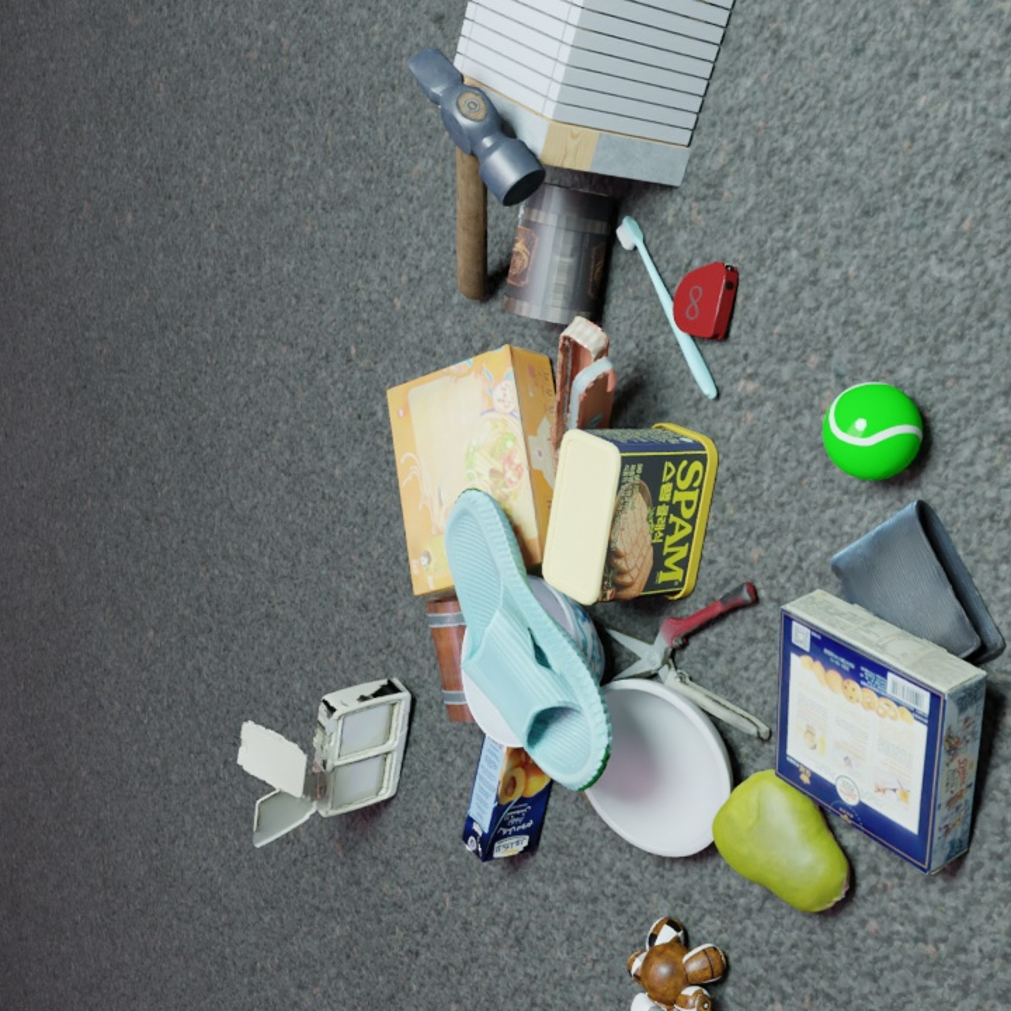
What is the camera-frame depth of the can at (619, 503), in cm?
101.3
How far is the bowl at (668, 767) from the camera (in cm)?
103.4
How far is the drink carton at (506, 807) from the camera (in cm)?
118.3
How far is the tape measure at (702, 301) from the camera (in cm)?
99.8
